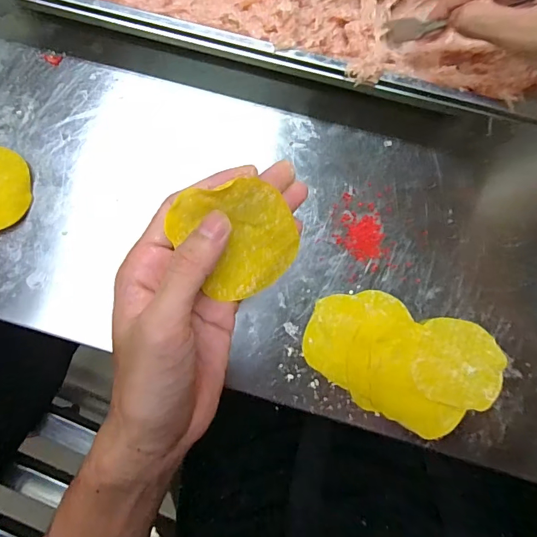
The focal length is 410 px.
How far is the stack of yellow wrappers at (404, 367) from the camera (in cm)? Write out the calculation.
Edges: (312, 313), (495, 403)
Real size ≈ 17.0 cm
Size in pixels = √((495 − 312)² + (403 − 313)²) = 204 px
Depth = focal length × real size / size in pixels = 410 × 17.0 / 204 = 34.2 cm
